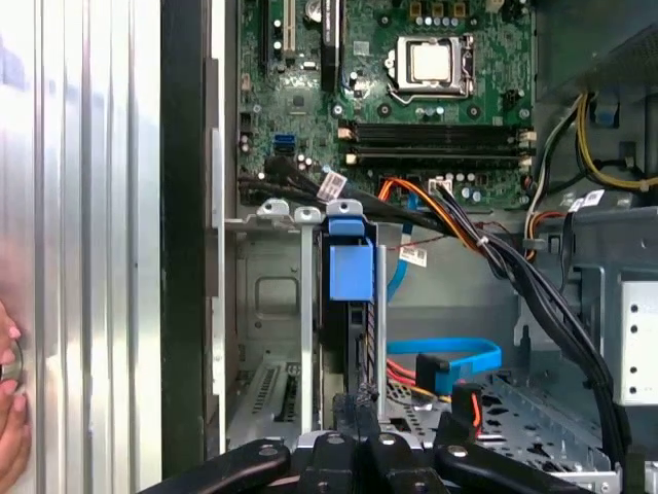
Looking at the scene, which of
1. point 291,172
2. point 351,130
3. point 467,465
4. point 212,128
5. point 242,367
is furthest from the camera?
point 242,367

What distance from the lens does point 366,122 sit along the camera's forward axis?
327 millimetres

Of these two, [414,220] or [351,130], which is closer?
[414,220]

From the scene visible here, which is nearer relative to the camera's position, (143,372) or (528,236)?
(528,236)

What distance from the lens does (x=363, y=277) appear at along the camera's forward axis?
0.198 metres

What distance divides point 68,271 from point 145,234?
7.3cm

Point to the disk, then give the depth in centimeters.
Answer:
(349, 270), 19.7 centimeters

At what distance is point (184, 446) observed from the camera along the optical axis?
179 mm

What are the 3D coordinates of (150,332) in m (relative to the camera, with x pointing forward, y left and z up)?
(0.353, 0.154, -0.070)

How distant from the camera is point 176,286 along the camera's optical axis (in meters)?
0.177

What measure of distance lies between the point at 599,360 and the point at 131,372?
35.2 centimetres

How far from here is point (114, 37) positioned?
34.8 centimetres

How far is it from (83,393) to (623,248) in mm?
423

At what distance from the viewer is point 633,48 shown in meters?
0.255

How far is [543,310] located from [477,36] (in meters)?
0.236

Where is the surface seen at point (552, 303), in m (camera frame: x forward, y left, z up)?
(0.258, -0.143, -0.032)

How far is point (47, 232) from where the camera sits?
34.7 centimetres

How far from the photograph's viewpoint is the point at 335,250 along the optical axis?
197 mm
